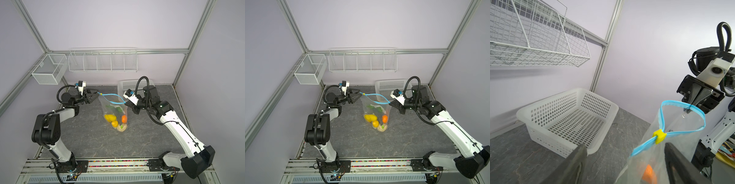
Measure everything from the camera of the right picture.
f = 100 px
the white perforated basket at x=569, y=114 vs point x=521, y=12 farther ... the white perforated basket at x=569, y=114
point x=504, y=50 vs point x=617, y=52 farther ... point x=617, y=52
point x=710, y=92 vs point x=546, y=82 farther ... point x=546, y=82
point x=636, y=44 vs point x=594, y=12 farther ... point x=636, y=44
